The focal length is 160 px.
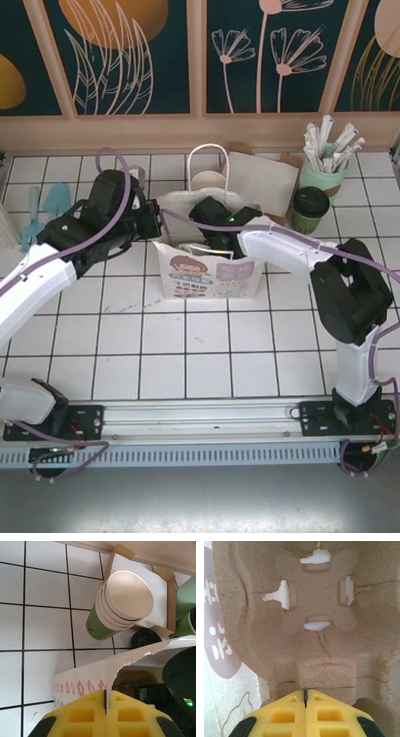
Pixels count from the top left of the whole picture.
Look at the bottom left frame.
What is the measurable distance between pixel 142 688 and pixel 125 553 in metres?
0.397

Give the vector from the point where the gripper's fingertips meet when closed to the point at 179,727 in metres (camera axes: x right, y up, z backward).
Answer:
(0.085, -0.063, -0.080)

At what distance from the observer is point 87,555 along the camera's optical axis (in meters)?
0.461

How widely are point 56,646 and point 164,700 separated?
0.751 feet

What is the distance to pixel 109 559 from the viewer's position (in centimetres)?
47.2

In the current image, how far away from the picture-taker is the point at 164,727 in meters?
0.056

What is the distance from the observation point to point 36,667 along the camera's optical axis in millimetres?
315

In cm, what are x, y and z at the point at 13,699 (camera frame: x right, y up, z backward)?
(-14.7, -10.5, -28.5)

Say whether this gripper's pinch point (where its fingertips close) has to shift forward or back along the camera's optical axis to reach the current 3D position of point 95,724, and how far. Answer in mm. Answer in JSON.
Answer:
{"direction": "back", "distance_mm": 34}

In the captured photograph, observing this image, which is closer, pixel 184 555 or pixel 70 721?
pixel 70 721

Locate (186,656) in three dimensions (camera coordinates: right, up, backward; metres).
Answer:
(0.082, -0.016, -0.146)

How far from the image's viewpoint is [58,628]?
1.173 feet

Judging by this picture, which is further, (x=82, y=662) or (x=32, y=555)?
(x=32, y=555)

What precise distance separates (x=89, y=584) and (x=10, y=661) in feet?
0.875

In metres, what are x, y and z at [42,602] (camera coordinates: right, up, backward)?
(-0.123, 0.082, -0.364)

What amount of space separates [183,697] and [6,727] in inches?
11.03

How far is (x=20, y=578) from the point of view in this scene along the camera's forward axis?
36.3 centimetres

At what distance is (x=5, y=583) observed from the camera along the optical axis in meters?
0.346

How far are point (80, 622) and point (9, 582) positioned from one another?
172 millimetres

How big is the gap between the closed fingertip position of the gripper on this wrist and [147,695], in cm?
14.2

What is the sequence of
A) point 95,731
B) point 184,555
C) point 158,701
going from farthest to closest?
point 184,555, point 158,701, point 95,731

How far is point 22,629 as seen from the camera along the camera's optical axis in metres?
0.330

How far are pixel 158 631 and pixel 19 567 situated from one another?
0.369 meters

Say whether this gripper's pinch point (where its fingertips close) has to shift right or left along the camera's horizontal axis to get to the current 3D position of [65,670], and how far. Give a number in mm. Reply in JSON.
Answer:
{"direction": "left", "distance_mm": 71}

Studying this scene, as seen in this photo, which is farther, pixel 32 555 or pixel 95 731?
pixel 32 555

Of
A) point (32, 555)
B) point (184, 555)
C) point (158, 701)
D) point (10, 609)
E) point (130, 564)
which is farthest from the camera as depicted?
point (184, 555)

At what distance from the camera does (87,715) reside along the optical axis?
7.2 centimetres
